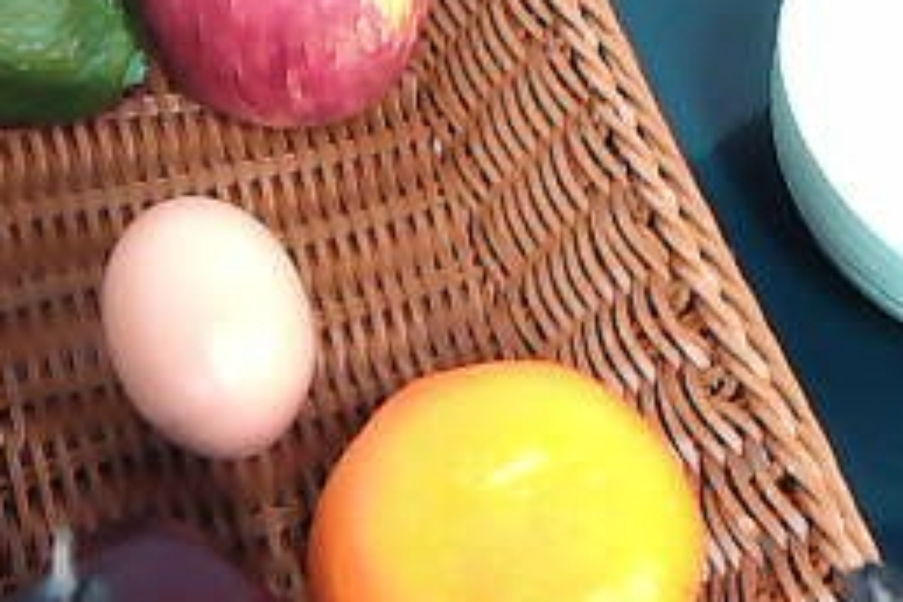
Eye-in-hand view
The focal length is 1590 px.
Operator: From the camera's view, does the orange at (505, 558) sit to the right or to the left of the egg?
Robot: right
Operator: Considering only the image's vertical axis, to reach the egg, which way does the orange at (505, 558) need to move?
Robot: up
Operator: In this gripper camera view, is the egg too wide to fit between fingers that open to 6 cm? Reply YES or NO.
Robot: NO
